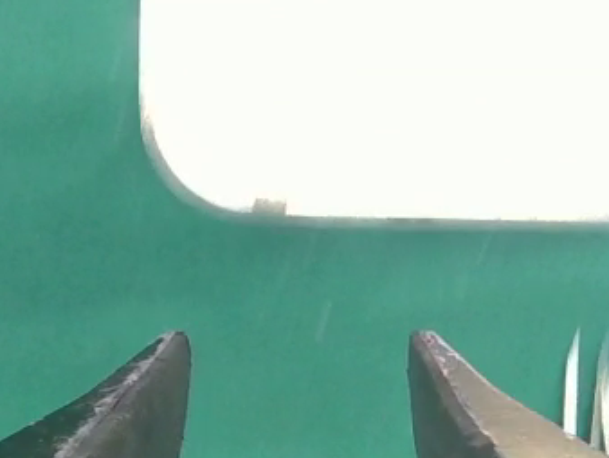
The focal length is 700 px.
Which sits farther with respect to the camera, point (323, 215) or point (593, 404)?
point (593, 404)

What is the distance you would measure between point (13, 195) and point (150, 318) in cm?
5.7

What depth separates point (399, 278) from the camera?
23.5 cm

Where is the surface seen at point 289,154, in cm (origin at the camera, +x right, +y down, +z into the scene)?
(-0.5, -2.4, 22.4)

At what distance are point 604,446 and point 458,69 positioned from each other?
0.148 metres

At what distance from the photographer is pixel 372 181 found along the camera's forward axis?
0.746ft

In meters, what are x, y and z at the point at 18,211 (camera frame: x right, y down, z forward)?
(-0.088, -0.005, 0.220)

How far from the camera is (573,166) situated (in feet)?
0.764

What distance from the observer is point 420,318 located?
0.238 metres

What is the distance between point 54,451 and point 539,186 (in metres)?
0.187

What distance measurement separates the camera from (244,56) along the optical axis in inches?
8.51

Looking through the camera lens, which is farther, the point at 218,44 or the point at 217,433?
the point at 217,433

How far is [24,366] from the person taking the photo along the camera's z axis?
229mm

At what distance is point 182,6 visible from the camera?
0.212 metres

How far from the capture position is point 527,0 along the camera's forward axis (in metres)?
0.222

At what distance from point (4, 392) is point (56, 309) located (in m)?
0.033

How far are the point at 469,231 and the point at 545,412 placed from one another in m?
0.074

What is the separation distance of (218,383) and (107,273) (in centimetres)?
5.2

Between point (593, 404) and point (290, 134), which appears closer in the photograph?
point (290, 134)

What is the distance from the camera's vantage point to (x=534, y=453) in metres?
0.082

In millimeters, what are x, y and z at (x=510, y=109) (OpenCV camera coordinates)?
(68, -39, 228)
